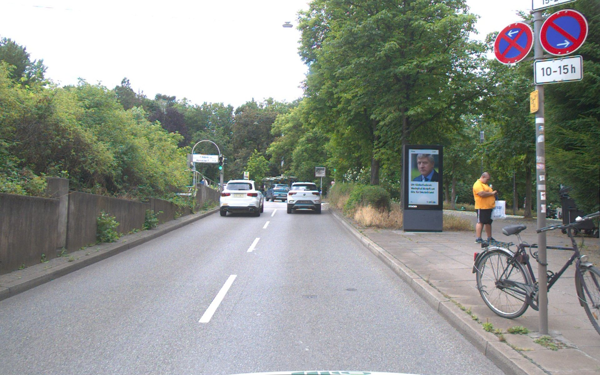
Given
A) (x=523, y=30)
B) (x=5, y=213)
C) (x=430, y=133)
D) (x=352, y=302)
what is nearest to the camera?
(x=523, y=30)

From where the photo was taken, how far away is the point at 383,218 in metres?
16.9

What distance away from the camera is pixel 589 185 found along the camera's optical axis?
30.5 ft

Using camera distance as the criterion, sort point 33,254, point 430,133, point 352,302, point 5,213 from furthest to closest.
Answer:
point 430,133 > point 33,254 > point 5,213 > point 352,302

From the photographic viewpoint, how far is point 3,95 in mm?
8785

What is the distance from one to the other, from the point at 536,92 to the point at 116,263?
8.89 meters

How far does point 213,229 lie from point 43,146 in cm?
718

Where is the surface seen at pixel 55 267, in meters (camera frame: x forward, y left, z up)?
(8.46, 4.18, -1.33)

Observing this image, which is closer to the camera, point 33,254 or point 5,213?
point 5,213

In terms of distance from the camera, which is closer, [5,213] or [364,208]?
[5,213]

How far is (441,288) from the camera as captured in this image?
23.1 feet

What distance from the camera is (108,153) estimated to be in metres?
12.0

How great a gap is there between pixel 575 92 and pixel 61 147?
33.7 feet

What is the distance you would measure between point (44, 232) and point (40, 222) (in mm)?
246

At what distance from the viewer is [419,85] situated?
19742 mm

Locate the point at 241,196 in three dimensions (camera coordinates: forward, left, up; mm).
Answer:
(22467, 2842, -520)

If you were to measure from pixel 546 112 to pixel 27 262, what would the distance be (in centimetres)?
963

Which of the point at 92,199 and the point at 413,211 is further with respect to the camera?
the point at 413,211

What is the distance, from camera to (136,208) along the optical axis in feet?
45.6

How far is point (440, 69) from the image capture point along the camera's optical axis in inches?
642

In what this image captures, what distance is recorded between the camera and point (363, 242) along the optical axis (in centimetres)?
1370

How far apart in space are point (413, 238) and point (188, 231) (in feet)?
24.2

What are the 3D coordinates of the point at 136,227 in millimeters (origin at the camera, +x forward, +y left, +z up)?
(13926, 4650, -1118)
